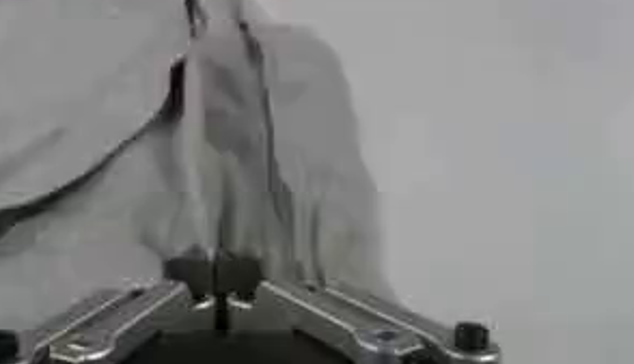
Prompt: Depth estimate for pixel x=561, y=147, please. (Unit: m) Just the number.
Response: 0.311

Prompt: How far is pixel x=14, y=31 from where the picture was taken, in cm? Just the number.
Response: 41.1

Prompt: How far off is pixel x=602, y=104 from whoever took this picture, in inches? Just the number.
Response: 13.4

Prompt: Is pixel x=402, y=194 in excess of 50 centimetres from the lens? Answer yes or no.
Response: no

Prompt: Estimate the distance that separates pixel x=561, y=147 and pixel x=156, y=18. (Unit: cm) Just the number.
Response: 22.9

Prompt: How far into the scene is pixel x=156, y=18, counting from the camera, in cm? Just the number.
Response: 40.6

